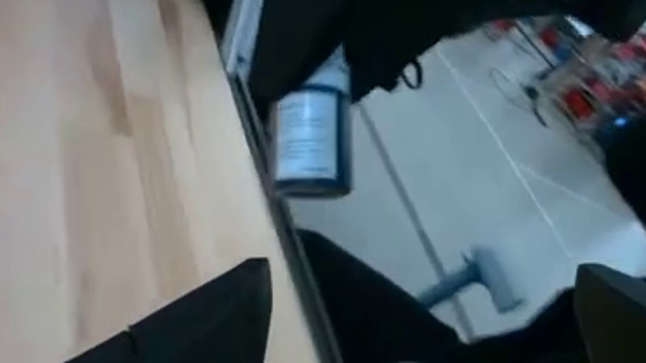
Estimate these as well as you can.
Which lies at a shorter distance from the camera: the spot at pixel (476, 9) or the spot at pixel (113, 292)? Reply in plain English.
The spot at pixel (476, 9) sits closer.
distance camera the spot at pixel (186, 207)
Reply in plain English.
Roughly 0.352 metres.
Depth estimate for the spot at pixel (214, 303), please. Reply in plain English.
The depth is 0.088 metres.
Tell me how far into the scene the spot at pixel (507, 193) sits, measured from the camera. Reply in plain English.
It's 3.105 metres away.
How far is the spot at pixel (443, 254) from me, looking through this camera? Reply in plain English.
It's 2.216 metres away.
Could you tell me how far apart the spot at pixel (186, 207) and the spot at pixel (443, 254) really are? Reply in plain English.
About 1.968 metres apart.
